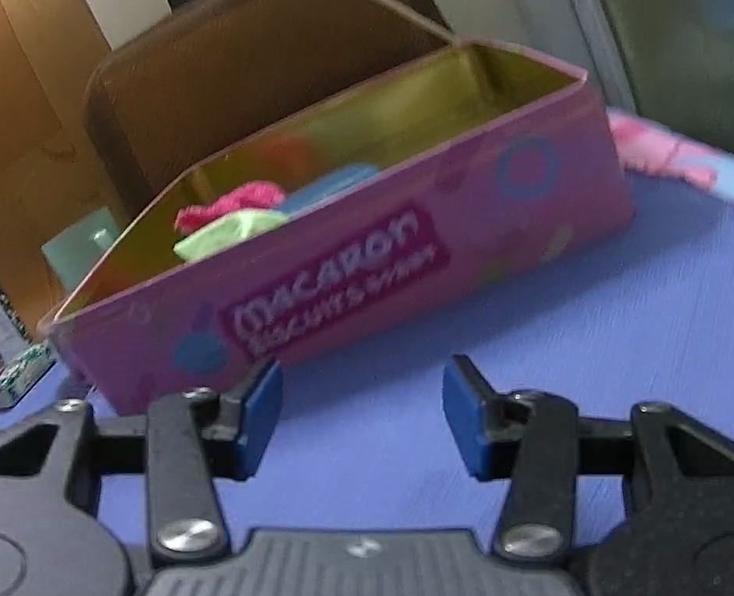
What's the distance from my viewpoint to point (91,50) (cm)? 51.0 cm or so.
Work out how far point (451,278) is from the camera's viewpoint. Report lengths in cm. About 25.8 cm from the camera.
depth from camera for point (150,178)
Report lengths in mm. Close to 543 mm.
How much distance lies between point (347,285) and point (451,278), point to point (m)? About 0.046 m.
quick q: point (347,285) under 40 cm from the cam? yes
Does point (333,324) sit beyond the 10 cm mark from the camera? yes
